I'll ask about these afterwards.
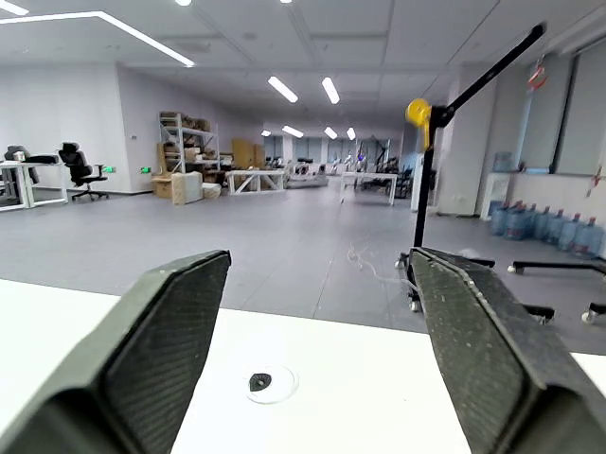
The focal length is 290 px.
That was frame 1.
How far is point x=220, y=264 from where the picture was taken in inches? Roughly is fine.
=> 4 inches
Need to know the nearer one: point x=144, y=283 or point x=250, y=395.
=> Point x=144, y=283
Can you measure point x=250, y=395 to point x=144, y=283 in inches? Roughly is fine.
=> 11 inches
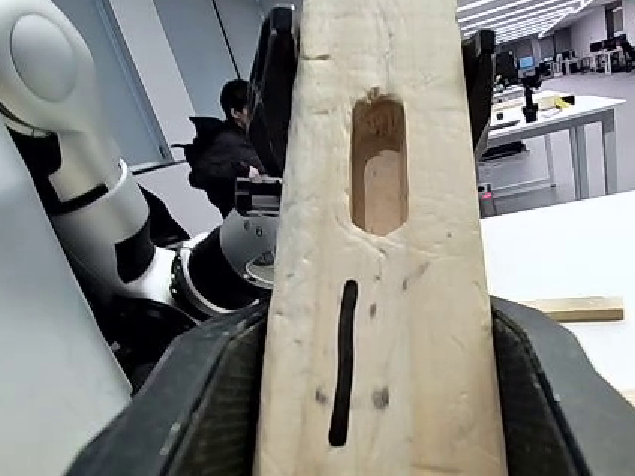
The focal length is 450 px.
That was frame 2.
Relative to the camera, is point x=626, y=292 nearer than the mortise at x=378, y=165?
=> No
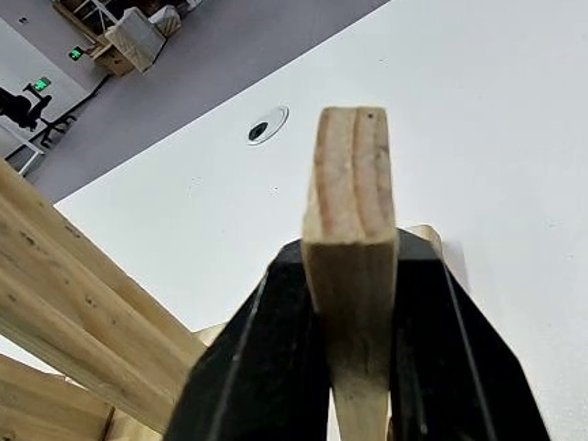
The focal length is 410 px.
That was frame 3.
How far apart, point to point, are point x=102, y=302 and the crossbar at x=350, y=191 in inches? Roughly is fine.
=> 5 inches
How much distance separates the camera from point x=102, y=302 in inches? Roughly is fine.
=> 6 inches
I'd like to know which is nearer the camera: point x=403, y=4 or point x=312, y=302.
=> Point x=312, y=302
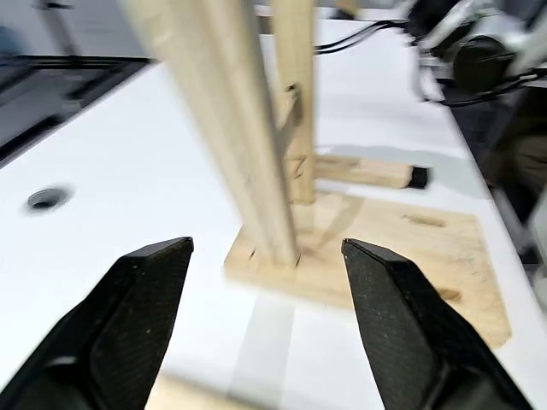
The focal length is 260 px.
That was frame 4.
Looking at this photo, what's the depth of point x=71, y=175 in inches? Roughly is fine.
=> 15 inches
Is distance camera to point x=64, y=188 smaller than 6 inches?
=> No
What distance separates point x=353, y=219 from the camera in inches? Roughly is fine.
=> 11 inches
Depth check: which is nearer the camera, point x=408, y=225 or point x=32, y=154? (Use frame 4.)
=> Point x=408, y=225
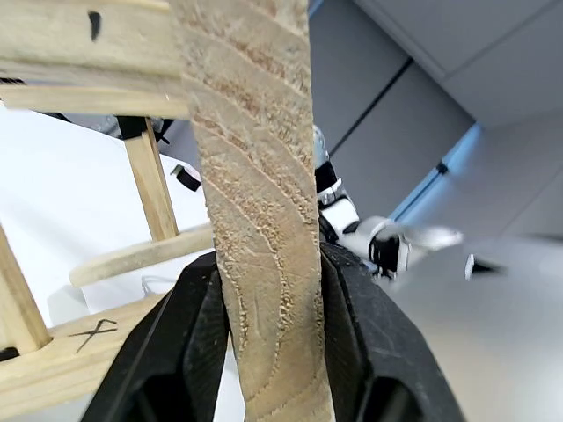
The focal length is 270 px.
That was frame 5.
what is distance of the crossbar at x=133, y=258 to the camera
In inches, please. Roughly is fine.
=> 10 inches
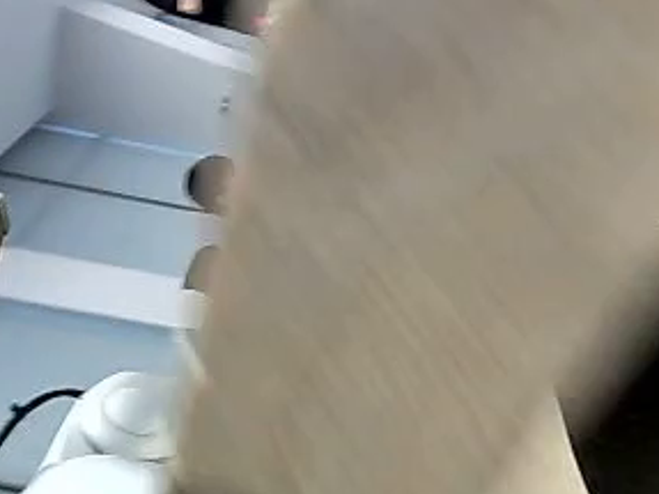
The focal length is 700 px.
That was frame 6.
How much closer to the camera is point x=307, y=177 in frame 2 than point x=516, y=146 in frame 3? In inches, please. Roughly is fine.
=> 5 inches
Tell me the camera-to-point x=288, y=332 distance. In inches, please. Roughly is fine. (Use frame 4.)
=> 9 inches
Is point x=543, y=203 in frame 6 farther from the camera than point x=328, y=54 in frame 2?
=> No
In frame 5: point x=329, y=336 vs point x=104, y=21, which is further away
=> Point x=104, y=21
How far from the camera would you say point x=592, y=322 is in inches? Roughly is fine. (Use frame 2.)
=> 14 inches
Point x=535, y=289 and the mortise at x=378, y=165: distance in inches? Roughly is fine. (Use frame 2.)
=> 17 inches
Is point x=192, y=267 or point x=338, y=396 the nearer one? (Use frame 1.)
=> Point x=192, y=267
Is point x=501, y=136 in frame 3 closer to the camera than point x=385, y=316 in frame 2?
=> No
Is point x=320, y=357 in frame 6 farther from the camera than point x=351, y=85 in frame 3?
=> No
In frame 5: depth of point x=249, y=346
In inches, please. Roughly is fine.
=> 3 inches
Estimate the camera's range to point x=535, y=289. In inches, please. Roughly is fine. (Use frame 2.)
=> 18 inches
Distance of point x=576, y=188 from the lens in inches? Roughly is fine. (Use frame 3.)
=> 7 inches
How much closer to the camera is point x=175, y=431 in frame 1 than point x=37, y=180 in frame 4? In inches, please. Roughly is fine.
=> 12 inches
